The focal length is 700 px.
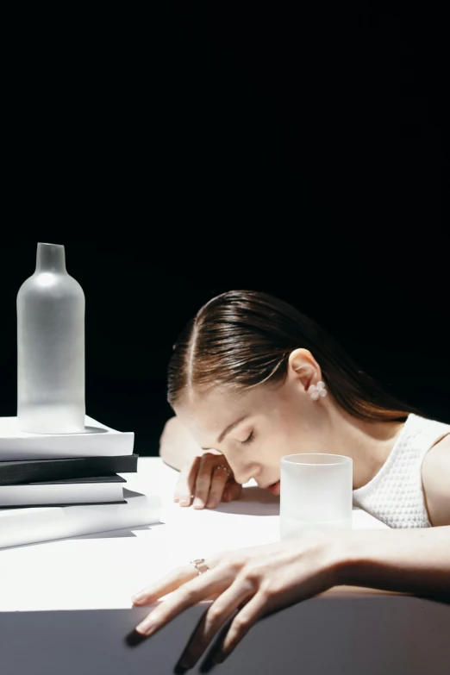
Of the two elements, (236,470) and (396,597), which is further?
(236,470)

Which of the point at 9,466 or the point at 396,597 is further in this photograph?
the point at 9,466

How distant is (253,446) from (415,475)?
1.07 feet

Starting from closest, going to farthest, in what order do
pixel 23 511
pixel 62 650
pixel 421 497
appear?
1. pixel 62 650
2. pixel 23 511
3. pixel 421 497

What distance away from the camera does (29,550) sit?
1094mm

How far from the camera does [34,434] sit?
117cm

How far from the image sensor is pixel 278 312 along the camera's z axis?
5.26 ft

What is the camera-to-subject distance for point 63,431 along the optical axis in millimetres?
1235

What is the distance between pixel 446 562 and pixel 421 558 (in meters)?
0.03

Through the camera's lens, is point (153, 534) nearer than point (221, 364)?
Yes

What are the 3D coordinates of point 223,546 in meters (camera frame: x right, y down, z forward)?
(0.00, 0.34, 1.14)

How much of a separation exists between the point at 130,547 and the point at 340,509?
34 cm

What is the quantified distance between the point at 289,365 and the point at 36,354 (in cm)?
55

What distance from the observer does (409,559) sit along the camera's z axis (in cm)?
93

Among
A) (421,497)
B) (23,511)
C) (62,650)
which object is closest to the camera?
(62,650)

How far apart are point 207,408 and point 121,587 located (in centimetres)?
55

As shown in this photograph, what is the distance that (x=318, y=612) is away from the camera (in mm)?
907

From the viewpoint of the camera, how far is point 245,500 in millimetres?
1522

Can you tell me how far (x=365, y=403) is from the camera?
1.58 metres

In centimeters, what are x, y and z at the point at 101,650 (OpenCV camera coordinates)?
(-16, 39, 88)

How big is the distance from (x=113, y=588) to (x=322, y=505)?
355 mm

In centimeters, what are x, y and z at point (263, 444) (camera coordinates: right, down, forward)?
(8, 22, 143)

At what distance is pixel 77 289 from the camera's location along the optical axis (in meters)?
1.26
